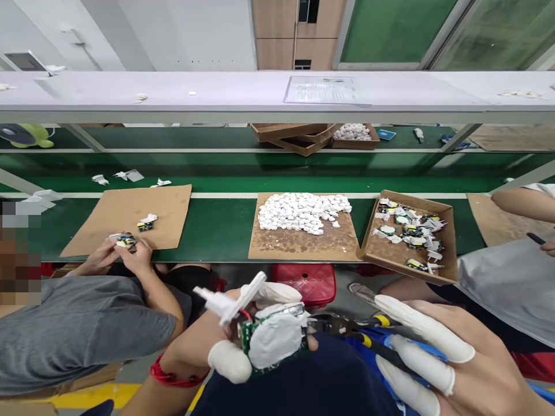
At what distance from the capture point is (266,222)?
26.34 inches

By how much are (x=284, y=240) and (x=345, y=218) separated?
268 millimetres

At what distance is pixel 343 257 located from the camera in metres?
0.614

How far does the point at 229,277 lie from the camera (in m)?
1.290

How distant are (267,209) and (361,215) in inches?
14.87

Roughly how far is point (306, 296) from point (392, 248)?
1.520 feet

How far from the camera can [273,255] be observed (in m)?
0.621

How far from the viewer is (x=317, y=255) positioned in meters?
0.619

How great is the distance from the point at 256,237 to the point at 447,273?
0.616m

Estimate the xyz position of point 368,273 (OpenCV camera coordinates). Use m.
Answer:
(0.603, 0.573, 1.203)

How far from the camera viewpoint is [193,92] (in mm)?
489

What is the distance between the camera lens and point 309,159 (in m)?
1.130

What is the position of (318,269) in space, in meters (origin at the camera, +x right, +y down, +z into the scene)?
(0.193, 0.382, 0.855)

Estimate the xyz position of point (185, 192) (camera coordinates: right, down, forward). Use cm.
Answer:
(-40.0, -8.7, 78.6)

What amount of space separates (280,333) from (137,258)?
0.576 meters

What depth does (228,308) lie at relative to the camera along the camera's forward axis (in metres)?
0.130

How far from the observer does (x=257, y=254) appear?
2.028ft

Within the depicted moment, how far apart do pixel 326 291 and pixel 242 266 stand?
2.199ft
